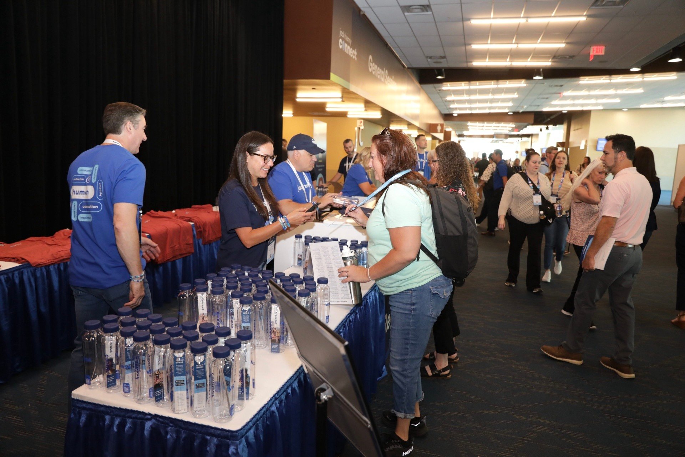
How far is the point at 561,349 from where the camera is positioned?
3.29 m

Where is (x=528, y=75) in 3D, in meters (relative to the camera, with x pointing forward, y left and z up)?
(11.23, -4.76, 3.90)

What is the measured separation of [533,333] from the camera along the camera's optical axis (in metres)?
3.83

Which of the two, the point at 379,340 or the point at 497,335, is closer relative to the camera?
the point at 379,340

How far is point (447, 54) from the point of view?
9641 mm

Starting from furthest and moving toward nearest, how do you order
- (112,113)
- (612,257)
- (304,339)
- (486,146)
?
(486,146) > (612,257) > (112,113) > (304,339)

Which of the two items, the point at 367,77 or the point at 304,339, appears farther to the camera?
the point at 367,77

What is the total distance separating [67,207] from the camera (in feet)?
12.0

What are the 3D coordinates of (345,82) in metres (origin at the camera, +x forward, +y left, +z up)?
(6.71, -0.05, 2.23)

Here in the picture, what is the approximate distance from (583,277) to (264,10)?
539 centimetres

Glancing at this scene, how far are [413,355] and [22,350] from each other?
8.03 feet

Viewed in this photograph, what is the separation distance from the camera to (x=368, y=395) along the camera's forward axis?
2484 millimetres

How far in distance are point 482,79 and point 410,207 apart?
1134cm

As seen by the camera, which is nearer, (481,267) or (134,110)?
(134,110)

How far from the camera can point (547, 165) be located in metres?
7.79

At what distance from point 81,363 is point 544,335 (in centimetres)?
347

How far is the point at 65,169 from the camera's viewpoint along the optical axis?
357 cm

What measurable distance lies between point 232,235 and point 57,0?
2.60m

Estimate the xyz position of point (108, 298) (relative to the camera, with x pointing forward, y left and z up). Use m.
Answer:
(1.93, 1.03, -0.31)

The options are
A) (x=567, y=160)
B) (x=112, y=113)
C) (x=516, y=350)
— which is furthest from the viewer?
(x=567, y=160)

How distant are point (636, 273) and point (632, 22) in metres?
5.97

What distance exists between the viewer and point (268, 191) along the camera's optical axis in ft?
8.50

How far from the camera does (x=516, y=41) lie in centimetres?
819
